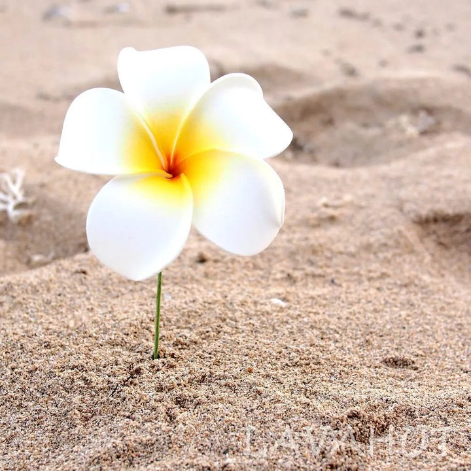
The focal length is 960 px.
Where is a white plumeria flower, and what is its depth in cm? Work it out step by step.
Pixel: (175, 159)
Endpoints: (83, 93), (275, 234)
Size in pixels = √((275 - 83)² + (234 - 93)²) = 238 px
Physical size ≈ 6.9 cm
Distance from the camera = focal length × physical size / size in pixels = 960 × 6.9 / 238 = 27.8 cm
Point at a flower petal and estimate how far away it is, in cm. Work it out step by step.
Pixel: (233, 122)
Endpoints: (185, 122), (287, 125)
Size in pixels = √((287 - 185)² + (125 - 122)²) = 102 px
Physical size ≈ 3.0 cm
Distance from the camera = focal length × physical size / size in pixels = 960 × 3.0 / 102 = 28.2 cm
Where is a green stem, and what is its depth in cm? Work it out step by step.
Pixel: (157, 316)
Endpoints: (155, 359), (161, 271)
Size in pixels = √((161 - 155)² + (359 - 271)²) = 88 px
Physical size ≈ 2.9 cm
Distance from the camera = focal length × physical size / size in pixels = 960 × 2.9 / 88 = 31.6 cm
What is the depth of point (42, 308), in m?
0.347
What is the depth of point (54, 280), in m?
0.365
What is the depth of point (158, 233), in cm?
26.6
